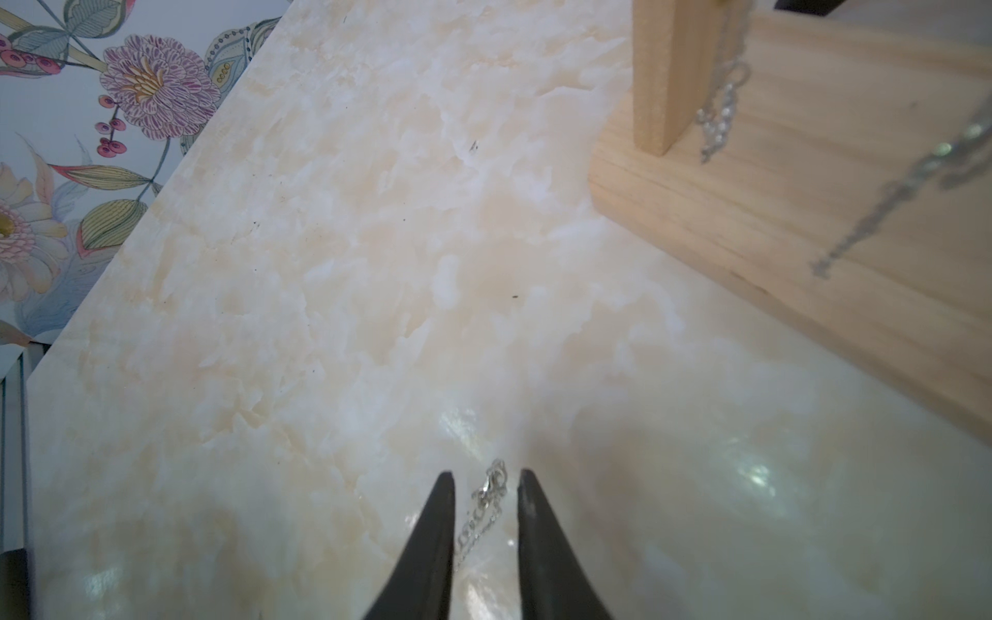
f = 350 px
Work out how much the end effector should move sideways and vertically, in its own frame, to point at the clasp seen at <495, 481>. 0.3 cm to the right; 2.5 cm down.
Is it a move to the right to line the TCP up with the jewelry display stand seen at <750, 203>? Yes.
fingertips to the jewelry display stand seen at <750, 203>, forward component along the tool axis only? 4.8 cm.
